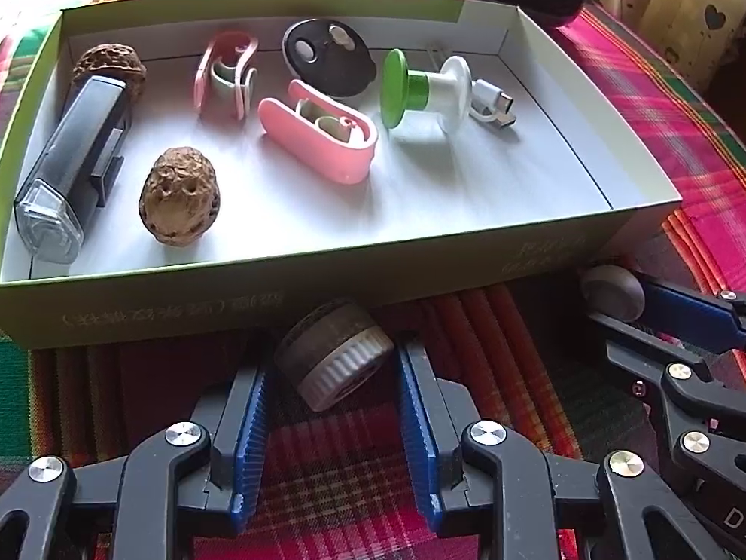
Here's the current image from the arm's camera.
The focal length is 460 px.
> If I tell you to grab whichever is farther left in the image, which do you take, the black light or the green-and-white spool?
the black light
> If the green-and-white spool were moved slightly rightward in the frame, would it get farther from the walnut in the image?
yes
> If a cover slid in from the right edge of the image, would the black light be hidden before or after the ribbed white lid?
after
> After mirroring the image left-to-right, would the ribbed white lid sit to the left or right of the walnut?
left
> A scan reads the image's pixels row by row starting from the bottom. Which does it reach first, the walnut or the ribbed white lid?
the ribbed white lid
